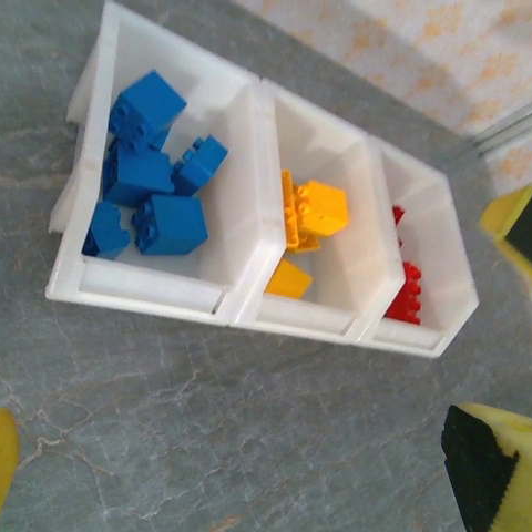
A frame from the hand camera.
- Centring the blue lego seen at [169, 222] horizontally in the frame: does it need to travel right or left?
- Right
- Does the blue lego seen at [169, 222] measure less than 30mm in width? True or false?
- False
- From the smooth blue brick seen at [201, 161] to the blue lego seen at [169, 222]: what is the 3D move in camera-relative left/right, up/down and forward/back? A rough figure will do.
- 21mm to the left, 44mm down, 14mm back
